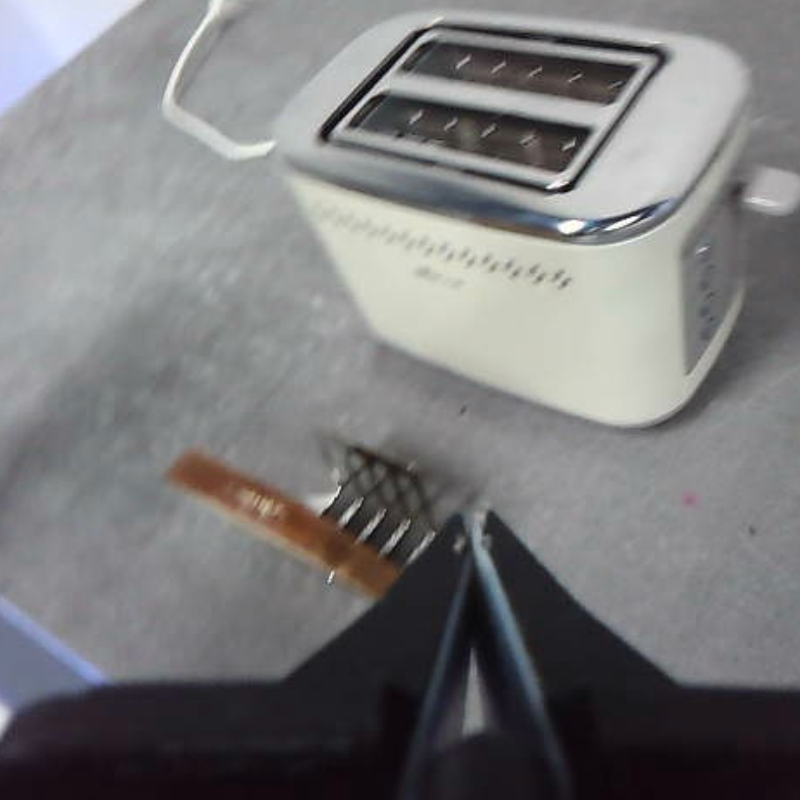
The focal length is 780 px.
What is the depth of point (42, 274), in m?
0.727
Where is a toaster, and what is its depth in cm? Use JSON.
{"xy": [515, 283], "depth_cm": 39.5}
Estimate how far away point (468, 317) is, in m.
0.451
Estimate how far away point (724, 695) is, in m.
0.058
